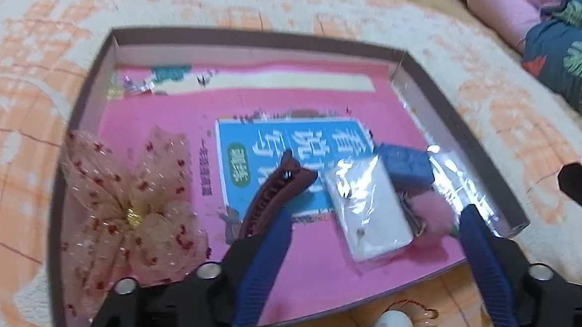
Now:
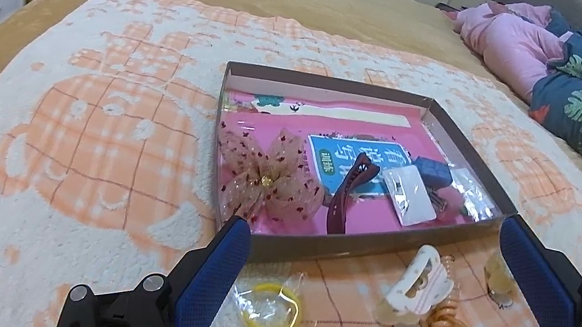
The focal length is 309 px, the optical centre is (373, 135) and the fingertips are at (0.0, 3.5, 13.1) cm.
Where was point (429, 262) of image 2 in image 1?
out of view
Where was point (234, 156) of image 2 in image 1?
[85, 185]
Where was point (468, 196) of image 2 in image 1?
[459, 200]
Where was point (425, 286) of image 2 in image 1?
out of view
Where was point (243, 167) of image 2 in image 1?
[97, 202]
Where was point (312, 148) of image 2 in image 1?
[217, 145]
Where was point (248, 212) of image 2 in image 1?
[104, 280]
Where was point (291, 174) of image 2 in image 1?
[165, 207]
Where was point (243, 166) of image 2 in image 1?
[97, 200]
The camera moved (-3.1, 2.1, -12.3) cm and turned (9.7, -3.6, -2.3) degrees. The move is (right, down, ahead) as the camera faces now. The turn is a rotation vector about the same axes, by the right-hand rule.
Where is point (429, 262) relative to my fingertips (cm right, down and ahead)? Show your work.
Match in image 1: out of view, so can't triangulate
Estimated depth ≈ 22.9 cm
Right of the camera ≈ 4.5 cm
Down from the camera ≈ 10.1 cm
Offset = (right, down, depth) − fingertips = (4.5, 10.1, 22.9) − (0.0, 3.5, 13.1) = (4.5, 6.6, 9.8) cm
Between the fingers? no
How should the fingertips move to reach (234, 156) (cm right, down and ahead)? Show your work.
Match in image 1: (85, 185)
Lens distortion: too large to triangulate
Estimated depth ≈ 22.4 cm
Right of the camera ≈ -10.9 cm
Down from the camera ≈ 1.6 cm
Offset = (right, down, depth) − fingertips = (-10.9, 1.6, 22.4) − (0.0, 3.5, 13.1) = (-10.9, -1.9, 9.3) cm
Between the fingers? no
